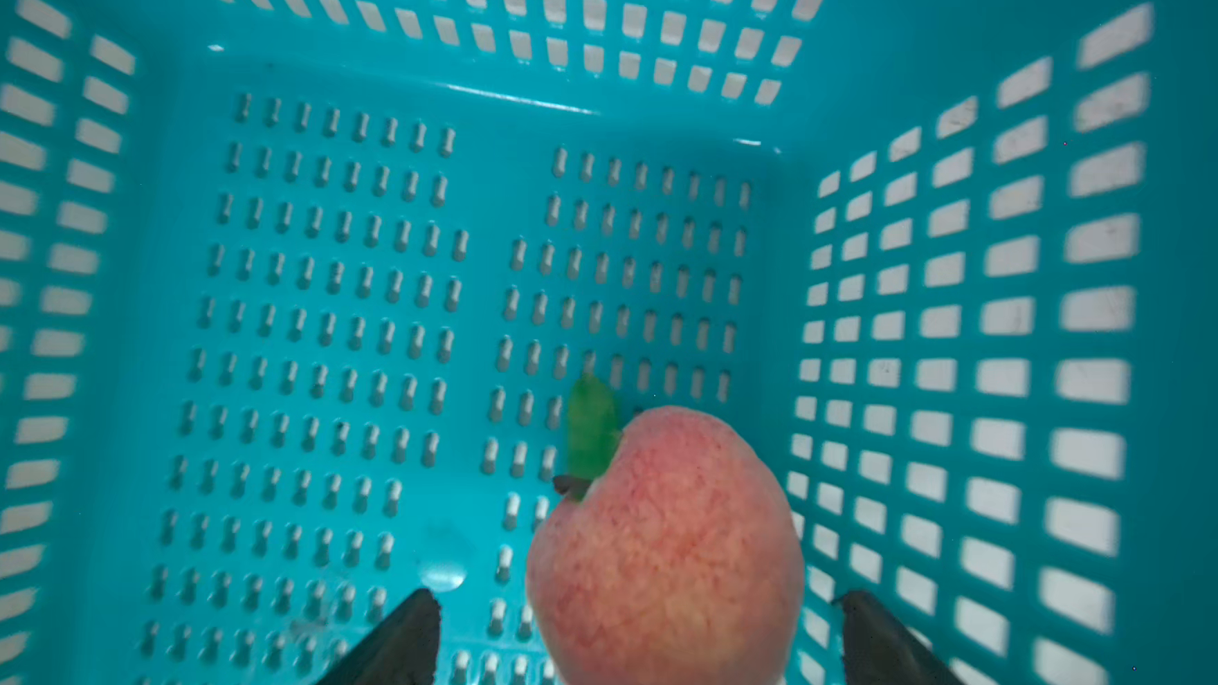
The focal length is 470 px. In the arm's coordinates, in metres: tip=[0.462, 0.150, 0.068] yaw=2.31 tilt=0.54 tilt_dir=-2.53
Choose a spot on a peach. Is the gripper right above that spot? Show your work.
Peach: pixel (664, 573)
Going straight down, the gripper lands at: (635, 618)
Error right in the picture ≈ 0.005 m
Error up in the picture ≈ 0.010 m
Picture right, in the arm's axes = (cos(yaw), sin(yaw)) = (cos(2.31), sin(2.31)) = (-0.674, 0.739)
Picture up, in the arm's axes = (-sin(yaw), cos(yaw)) = (-0.739, -0.674)
Move = error right × picture right + error up × picture up = 0.005 × (-0.674, 0.739) + 0.010 × (-0.739, -0.674) = (-0.011, -0.003) m
Target = tip + move = (0.462, 0.150) + (-0.011, -0.003) = (0.451, 0.147) m
Distance to move = √((-0.011)² + (-0.003)²) = 0.011 m
Lined up (within 0.02 m)? 0.011 < 0.02, so yes
